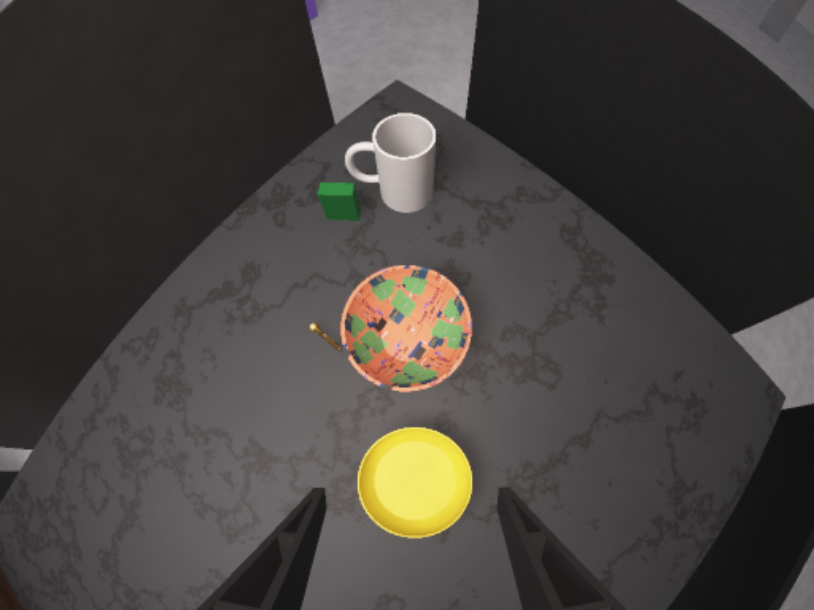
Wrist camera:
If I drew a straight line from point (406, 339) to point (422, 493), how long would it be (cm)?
Approximately 16.5cm
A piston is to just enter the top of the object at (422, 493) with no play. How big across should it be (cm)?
Approximately 10.9cm
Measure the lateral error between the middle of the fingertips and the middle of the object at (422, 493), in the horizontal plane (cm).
Approximately 2.8cm
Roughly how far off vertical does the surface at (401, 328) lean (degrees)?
Approximately 90 degrees
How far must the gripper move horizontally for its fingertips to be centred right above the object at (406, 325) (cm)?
Approximately 12.8cm
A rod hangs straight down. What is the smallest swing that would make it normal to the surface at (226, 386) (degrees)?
Approximately 0 degrees
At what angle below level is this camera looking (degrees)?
Approximately 72 degrees
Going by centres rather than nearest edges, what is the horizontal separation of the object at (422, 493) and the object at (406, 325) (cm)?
Approximately 15.5cm
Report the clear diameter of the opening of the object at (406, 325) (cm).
Approximately 12.2cm
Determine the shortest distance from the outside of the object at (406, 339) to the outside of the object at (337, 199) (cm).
Approximately 9.2cm
